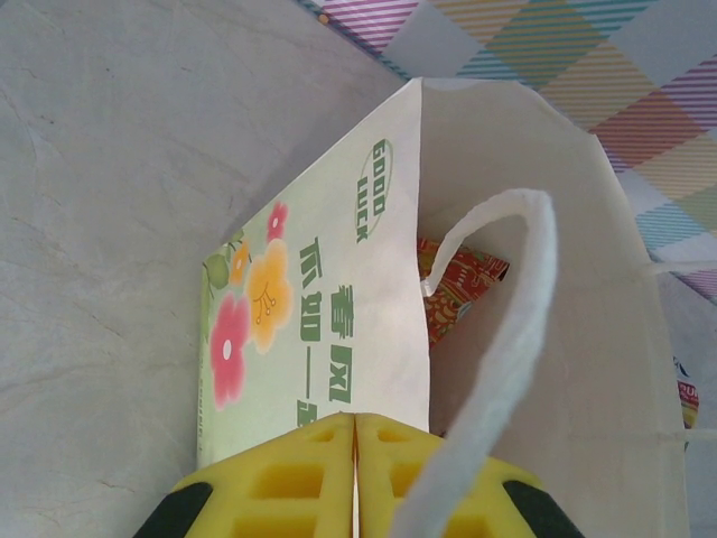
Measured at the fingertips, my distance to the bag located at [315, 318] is 3.1 in.
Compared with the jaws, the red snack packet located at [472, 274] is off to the right.
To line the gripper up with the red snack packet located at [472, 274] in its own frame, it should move 2.7 in right and 1.5 in down.
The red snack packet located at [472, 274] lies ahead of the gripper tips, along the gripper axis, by 6.2 in.
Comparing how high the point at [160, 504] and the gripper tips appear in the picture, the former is lower.
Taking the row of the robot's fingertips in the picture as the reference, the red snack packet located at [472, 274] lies above it.
